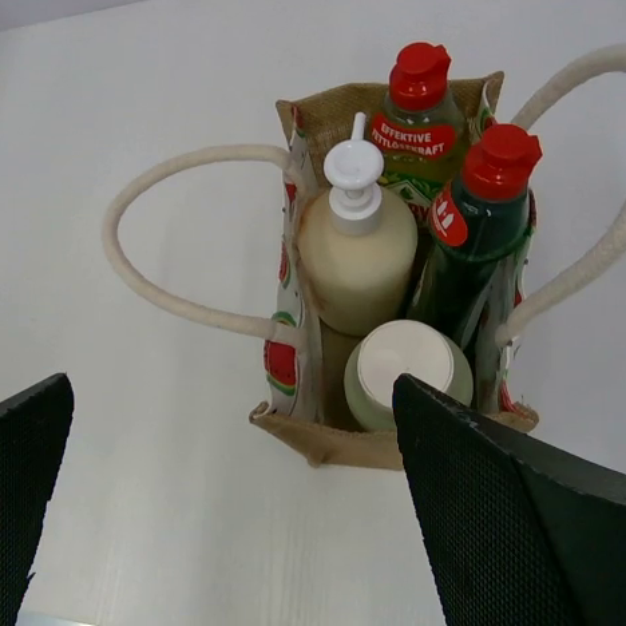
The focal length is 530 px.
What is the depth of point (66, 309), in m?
0.527
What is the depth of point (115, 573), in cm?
41.9
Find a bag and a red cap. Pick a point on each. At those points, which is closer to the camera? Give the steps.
Bag: pixel (310, 123), depth ~ 35.2 cm
Red cap: pixel (500, 163), depth ~ 23.3 cm
Compare the depths: 23.3 < 35.2
Answer: red cap
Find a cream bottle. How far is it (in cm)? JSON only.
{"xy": [357, 238], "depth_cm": 31.9}
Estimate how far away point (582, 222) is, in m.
0.414
